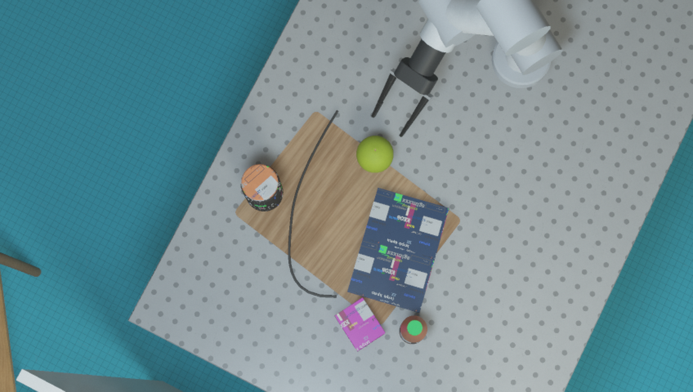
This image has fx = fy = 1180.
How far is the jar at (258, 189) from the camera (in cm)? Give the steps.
Actual size ≈ 7.8 cm
Endpoints: (244, 196), (279, 179)
Size in the image = √((279 - 244)² + (196 - 179)²) = 39 px
Distance from the camera = focal length × actual size / size in the image = 1180 × 7.8 / 39 = 236.0 cm
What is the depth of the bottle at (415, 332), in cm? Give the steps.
Actual size ≈ 5.3 cm
Endpoints: (403, 320), (422, 339)
Size in the image = √((422 - 403)² + (339 - 320)²) = 27 px
Distance from the camera = focal length × actual size / size in the image = 1180 × 5.3 / 27 = 231.6 cm
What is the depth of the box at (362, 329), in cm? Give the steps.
Actual size ≈ 8.8 cm
Endpoints: (348, 306), (371, 342)
Size in the image = √((371 - 348)² + (342 - 306)²) = 43 px
Distance from the camera = focal length × actual size / size in the image = 1180 × 8.8 / 43 = 241.5 cm
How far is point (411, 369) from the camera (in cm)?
248.7
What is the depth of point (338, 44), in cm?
260.7
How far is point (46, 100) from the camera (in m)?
3.519
